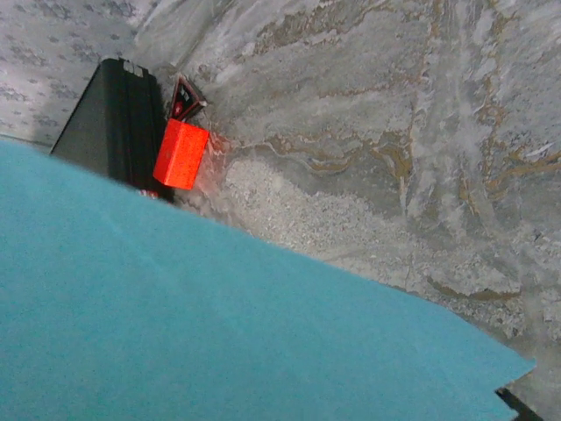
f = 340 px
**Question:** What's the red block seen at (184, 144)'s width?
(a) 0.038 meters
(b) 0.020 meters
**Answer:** a

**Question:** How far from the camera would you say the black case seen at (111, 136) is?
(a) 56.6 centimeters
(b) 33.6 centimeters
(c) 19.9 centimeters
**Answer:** b

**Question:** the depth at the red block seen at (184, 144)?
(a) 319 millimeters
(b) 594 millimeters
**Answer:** a

